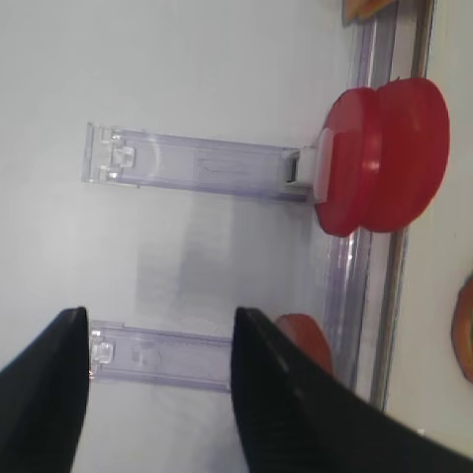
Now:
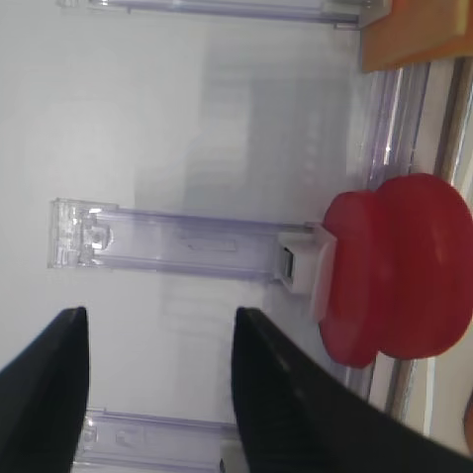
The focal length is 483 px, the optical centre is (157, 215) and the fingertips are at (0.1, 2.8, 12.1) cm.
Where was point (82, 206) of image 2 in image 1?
[114, 128]
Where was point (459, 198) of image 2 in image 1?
[434, 86]
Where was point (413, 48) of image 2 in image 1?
out of view
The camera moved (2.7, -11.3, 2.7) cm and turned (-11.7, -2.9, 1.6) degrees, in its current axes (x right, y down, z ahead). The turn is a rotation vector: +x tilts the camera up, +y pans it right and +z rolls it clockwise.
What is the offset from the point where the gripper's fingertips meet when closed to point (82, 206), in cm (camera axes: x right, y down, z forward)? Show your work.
In image 1: (114, 128)
Lens distortion: small
Without the rotation = (114, 128) rotated by (11.7, 2.9, -1.6) degrees = (133, 22)
Parallax in y = 22 − 206 = -184 px
Pixels from centre = 22 − 215 = -193 px
Depth = (focal length × move down − pixels from centre × move ahead) / parallax = (483 × (-11.3) − (-193) × 2.7) / (-184) = (-5457.9 − (-521.1)) / (-184) = -4936.8 / (-184) = 26.8 cm
Right of the camera = (x − centre x) × depth / focal length = (82 − 157) × 26.8 / 483 = -4.2 cm
Down from the camera = (y − centre y) × depth / focal length = (206 − 215) × 26.8 / 483 = -0.5 cm
From the fingertips = (right, down, depth) − fingertips = (-4.2, -0.5, 26.8) − (0.1, 2.8, 12.1) = (-4.3, -3.3, 14.7) cm
Is that point where the fingertips would close? no
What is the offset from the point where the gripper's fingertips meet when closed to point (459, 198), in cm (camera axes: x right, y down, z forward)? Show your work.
In image 1: (434, 86)
Lens distortion: small
Without the rotation = (434, 86) rotated by (11.7, 2.9, -1.6) degrees = (487, -43)
Parallax in y = -43 − 198 = -241 px
Pixels from centre = -43 − 215 = -258 px
Depth = (focal length × move down − pixels from centre × move ahead) / parallax = (483 × (-11.3) − (-258) × 2.7) / (-241) = (-5457.9 − (-696.6)) / (-241) = -4761.3 / (-241) = 19.8 cm
Right of the camera ≈ 12.2 cm
Down from the camera ≈ -0.7 cm
From the fingertips = (right, down, depth) − fingertips = (12.2, -0.7, 19.8) − (0.1, 2.8, 12.1) = (12.1, -3.5, 7.7) cm
Is that point where the fingertips would close? no
